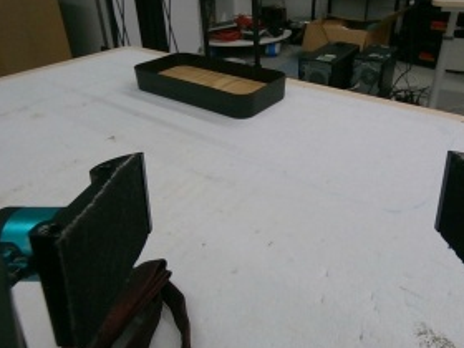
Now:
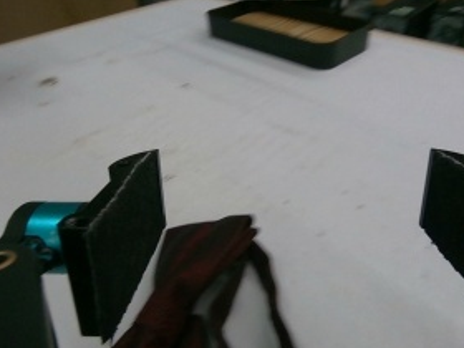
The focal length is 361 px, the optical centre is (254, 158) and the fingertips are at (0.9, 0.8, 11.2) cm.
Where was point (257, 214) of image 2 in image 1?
[170, 258]
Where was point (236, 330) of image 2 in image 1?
out of view
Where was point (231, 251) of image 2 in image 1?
[145, 293]
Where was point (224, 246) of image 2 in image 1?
[139, 289]
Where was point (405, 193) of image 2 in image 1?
[311, 227]
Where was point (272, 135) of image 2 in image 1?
[194, 182]
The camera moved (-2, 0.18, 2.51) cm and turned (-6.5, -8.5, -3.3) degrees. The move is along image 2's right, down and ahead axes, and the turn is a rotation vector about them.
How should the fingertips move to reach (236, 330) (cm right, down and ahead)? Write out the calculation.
Same point in image 1: out of view, so can't triangulate
Estimated depth: about 16.3 cm
Right of the camera = (x - centre x) * depth / focal length = (236 - 254) * 16.3 / 361 = -0.8 cm
Down from the camera = (y - centre y) * depth / focal length = (330 - 158) * 16.3 / 361 = 7.8 cm
Offset = (right, down, depth) - fingertips = (-0.8, 7.8, 16.3) - (0.9, 0.8, 11.2) = (-1.7, 7.0, 5.1) cm
Would closing now pinch that exact spot? no
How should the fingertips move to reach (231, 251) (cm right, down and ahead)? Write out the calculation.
Same point in image 1: (145, 293)
Lens distortion: small
With the camera's turn undone = (145, 293) rotated by (6.5, 8.5, 3.3) degrees = (198, 240)
Shift in x = 198 - 231 = -33 px
Pixels from centre = 198 - 254 = -56 px
Depth = (focal length * move right - pixels from centre * move ahead) / shift = (361 * (-2) - (-56) * 2.51) / (-33) = (-722 - (-140.56)) / (-33) = -581.44 / (-33) = 17.6 cm
Right of the camera = (x - centre x) * depth / focal length = (231 - 254) * 17.6 / 361 = -1.1 cm
Down from the camera = (y - centre y) * depth / focal length = (251 - 158) * 17.6 / 361 = 4.5 cm
Offset = (right, down, depth) - fingertips = (-1.1, 4.5, 17.6) - (0.9, 0.8, 11.2) = (-2.0, 3.7, 6.4) cm
Would closing now pinch that exact spot? no
